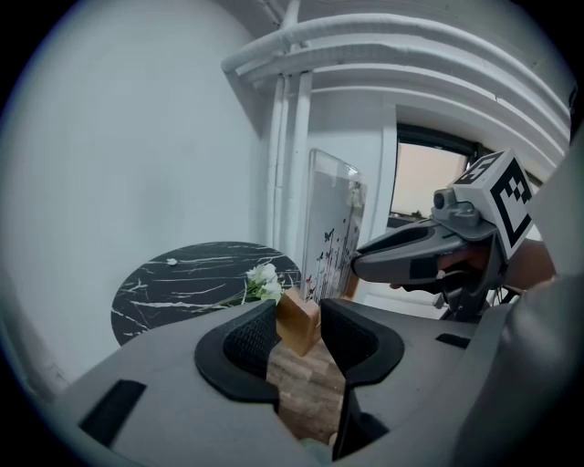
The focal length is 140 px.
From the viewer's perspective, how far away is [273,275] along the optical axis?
17.94 inches

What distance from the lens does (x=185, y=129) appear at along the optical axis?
1.805ft

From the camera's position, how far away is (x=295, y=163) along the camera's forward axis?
815mm

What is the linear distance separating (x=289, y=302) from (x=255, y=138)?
134.4cm

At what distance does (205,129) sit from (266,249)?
86.4cm

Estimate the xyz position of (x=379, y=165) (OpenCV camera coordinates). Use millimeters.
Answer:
(580, -464, 794)

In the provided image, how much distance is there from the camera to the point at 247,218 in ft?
3.910

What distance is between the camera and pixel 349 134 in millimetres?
815

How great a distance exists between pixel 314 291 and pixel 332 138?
43.53 inches

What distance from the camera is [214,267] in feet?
1.847

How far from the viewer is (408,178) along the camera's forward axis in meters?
1.051

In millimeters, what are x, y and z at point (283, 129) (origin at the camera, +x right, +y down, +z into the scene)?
(-69, -704, 795)

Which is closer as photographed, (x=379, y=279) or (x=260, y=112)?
(x=379, y=279)

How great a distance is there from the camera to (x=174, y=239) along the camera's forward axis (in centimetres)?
65.9

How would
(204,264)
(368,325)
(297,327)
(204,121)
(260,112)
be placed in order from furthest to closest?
(260,112)
(204,121)
(204,264)
(297,327)
(368,325)

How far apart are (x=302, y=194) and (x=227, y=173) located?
568 mm

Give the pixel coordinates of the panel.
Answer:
(333, 229)
